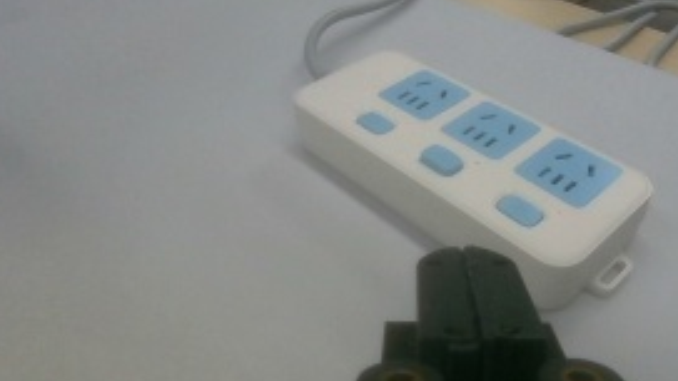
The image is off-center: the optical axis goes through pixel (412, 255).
pos of the white power strip relative to cam, x right, y down, z forward, in mm
Answer: (35, -30, 223)
pos of the blue switch button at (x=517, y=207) relative to cam, x right, y down, z forward, in mm
Answer: (41, -19, 213)
